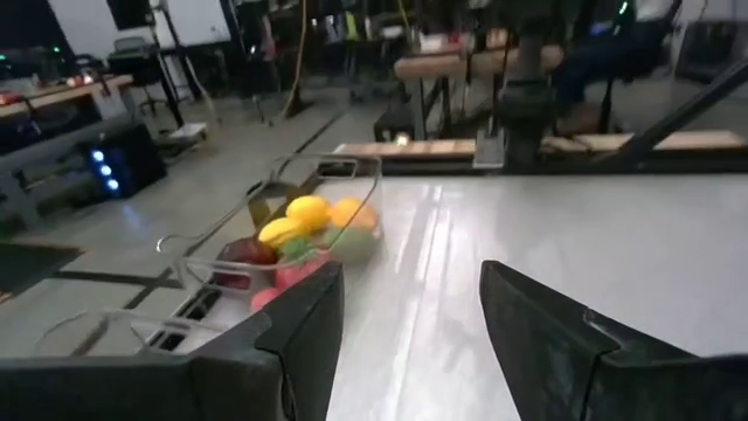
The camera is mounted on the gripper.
1. What's the lateral misalignment of the yellow lemon @ <307, 208> relative to the jaws?
(A) right: 11.0 cm
(B) left: 11.0 cm
B
2. How far must you still advance to be level with the yellow lemon @ <307, 208>?
(A) 66.3 cm
(B) 41.1 cm
B
